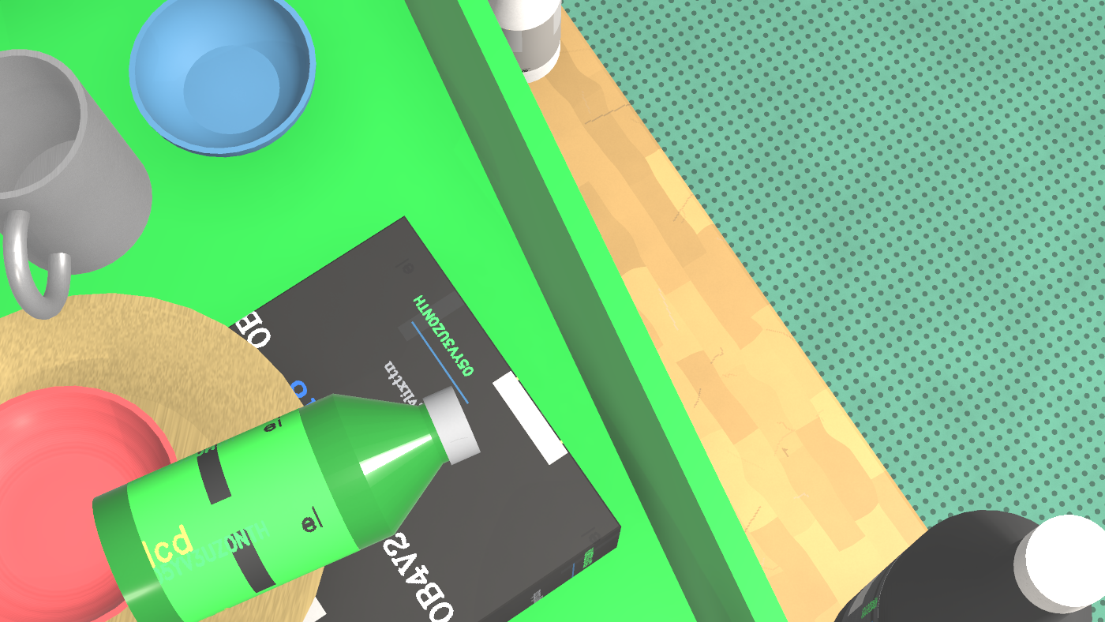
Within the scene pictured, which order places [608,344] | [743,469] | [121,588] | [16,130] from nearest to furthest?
1. [121,588]
2. [608,344]
3. [16,130]
4. [743,469]

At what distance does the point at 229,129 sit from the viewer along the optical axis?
98.2 centimetres

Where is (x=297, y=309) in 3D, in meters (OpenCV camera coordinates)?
(-0.119, -0.001, 0.899)

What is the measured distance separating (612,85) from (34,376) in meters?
0.330

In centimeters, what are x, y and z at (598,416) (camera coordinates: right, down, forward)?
(2.3, 5.2, 94.5)

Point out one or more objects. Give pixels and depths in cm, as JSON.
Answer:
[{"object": "mug", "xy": [73, 197], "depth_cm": 81.8}]

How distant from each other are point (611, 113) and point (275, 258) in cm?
18.8

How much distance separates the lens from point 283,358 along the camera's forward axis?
0.892 m

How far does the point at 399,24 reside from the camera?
1.004m

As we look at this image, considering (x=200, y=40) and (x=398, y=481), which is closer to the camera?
(x=398, y=481)

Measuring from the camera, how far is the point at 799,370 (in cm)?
95.5

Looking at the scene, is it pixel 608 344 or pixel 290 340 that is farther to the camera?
pixel 290 340

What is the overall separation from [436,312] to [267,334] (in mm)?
79

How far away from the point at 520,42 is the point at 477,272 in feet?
0.382

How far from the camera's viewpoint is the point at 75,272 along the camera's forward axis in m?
0.879

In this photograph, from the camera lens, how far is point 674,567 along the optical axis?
2.994 feet

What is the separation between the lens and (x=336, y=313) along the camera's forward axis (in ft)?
2.946

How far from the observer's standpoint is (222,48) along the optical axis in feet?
3.264
